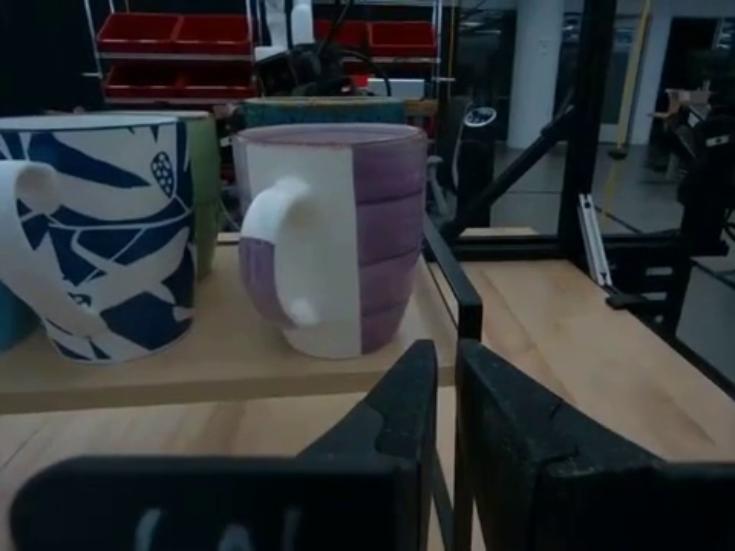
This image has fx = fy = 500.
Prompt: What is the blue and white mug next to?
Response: It is next to the purple and white mug on a wooden shelf.

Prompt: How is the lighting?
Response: Dim, with a cool tint.

Prompt: How far into the scene is the striped lilac mug seen at column 336, row 236, counting from the camera?
Response: I'd estimate 0.201 m.

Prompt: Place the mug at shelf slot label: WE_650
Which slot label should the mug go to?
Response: The mug should go to slot WE_650.

Prompt: Find the distance between the point at column 578, row 236 and the camera.
Response: 0.775 m.

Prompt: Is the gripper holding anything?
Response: No mug or other item is in the gripper, though its jaws are close to the shelf's thin black metal frame.

